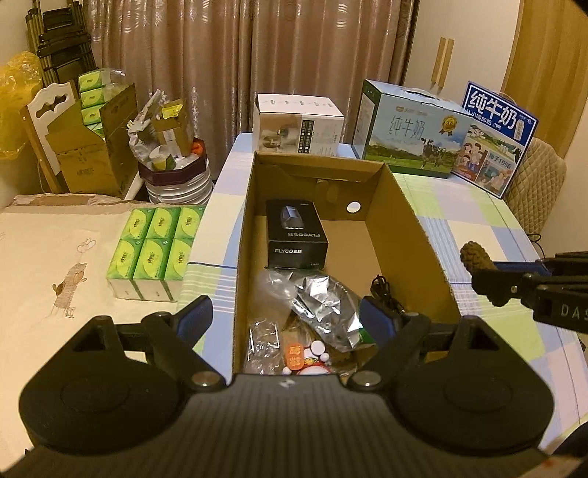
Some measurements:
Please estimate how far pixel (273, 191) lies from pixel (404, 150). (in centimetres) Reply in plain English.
Pixel (273, 191) and pixel (404, 150) sit about 37.1 cm from each other.

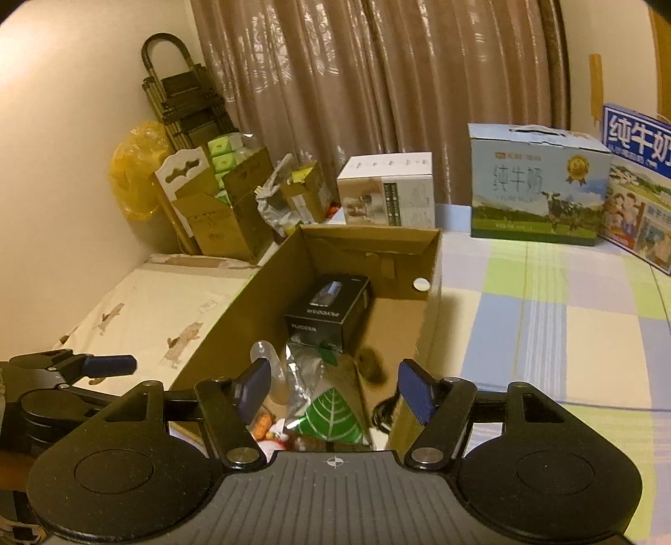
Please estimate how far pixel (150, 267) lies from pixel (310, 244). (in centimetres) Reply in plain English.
Pixel (150, 267) and pixel (310, 244) sit about 130.5 cm from each other.

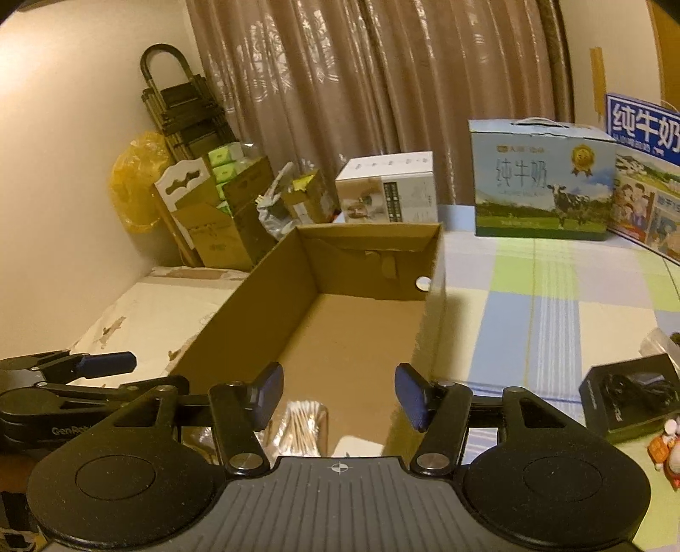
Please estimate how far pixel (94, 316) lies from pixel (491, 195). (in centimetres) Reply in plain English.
Pixel (94, 316) and pixel (491, 195) sit about 170.6 cm from each other.

